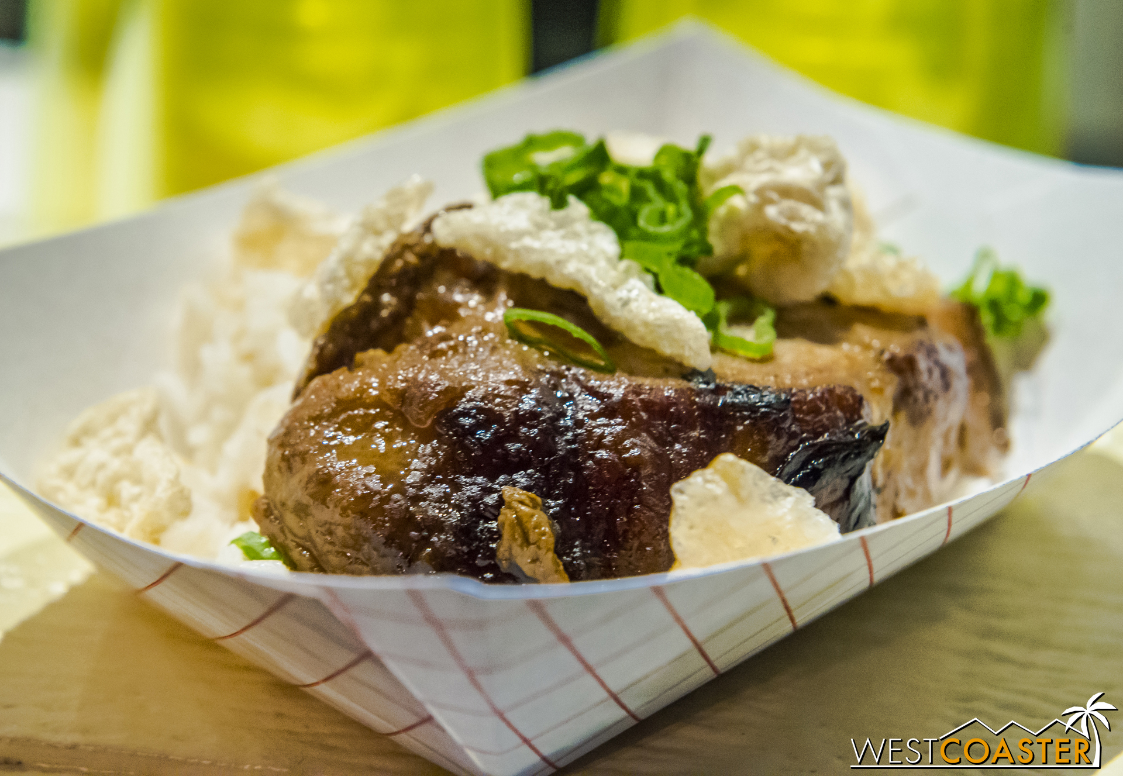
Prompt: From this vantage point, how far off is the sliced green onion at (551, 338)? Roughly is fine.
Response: about 14 centimetres

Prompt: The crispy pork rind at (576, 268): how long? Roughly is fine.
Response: about 3 centimetres

